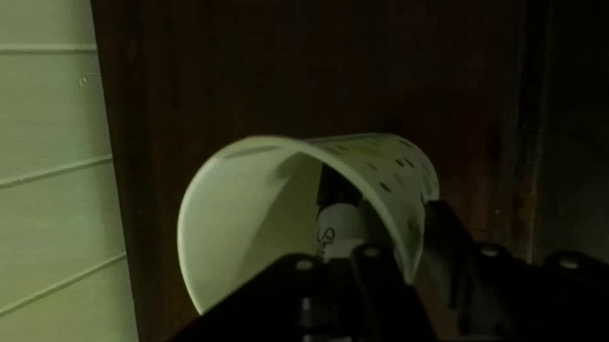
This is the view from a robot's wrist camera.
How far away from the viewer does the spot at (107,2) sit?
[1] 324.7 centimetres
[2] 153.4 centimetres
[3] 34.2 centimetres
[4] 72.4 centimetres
3
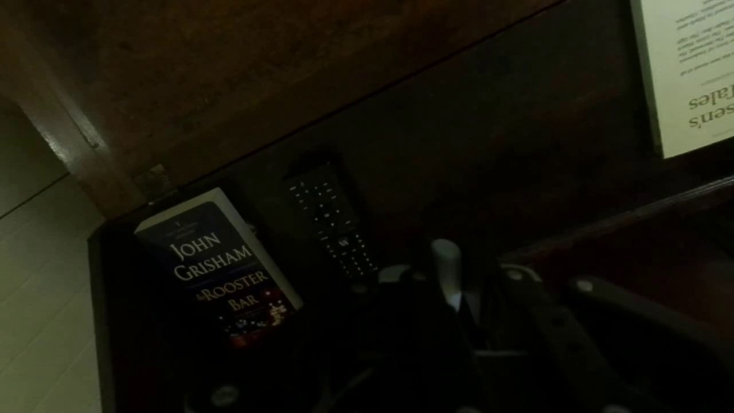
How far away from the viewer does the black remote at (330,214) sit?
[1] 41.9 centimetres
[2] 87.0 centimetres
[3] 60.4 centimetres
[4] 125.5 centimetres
1
